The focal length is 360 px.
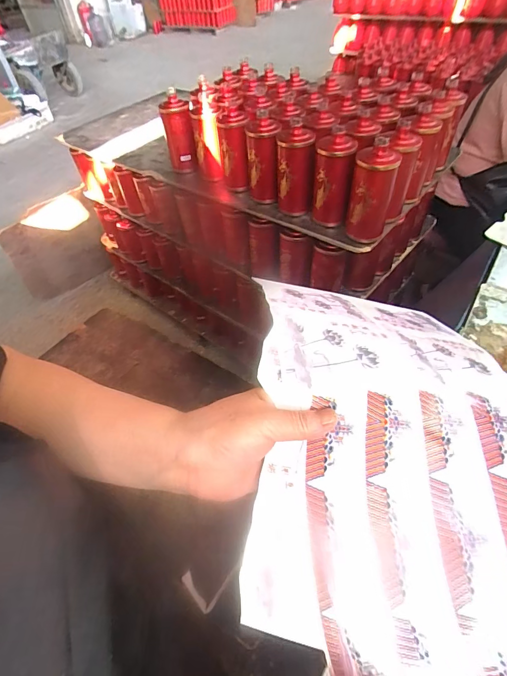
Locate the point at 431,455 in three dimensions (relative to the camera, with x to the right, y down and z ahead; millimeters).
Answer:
(134, 88, 271)

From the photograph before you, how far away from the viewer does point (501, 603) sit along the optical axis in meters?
0.24

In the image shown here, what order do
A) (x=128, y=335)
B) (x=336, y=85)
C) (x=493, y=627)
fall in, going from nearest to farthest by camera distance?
(x=493, y=627)
(x=336, y=85)
(x=128, y=335)

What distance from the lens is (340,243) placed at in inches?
33.07

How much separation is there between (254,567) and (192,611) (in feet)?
2.95

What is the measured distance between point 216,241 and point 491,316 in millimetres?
819

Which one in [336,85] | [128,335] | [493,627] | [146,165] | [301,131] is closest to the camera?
[493,627]

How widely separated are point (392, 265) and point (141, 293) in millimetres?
1255

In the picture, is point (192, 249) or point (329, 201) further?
point (192, 249)

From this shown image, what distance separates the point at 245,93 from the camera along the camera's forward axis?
104.9 cm

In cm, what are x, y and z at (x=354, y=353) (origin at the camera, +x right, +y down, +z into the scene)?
(8.9, 1.4, 31.7)

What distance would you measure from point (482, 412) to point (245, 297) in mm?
1035

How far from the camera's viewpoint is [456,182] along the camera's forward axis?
1.28 metres

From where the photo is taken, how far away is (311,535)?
26.7 cm

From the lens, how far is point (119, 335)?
1720mm

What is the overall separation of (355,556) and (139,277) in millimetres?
1702

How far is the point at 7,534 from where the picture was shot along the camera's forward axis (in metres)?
0.20

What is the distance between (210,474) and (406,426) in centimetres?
15.5

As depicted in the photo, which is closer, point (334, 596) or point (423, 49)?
point (334, 596)

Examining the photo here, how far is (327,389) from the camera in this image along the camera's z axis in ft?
0.96

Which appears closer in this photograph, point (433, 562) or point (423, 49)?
point (433, 562)

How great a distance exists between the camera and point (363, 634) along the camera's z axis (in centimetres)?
24.3

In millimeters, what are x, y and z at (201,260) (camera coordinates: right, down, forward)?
(-193, -289, 1343)
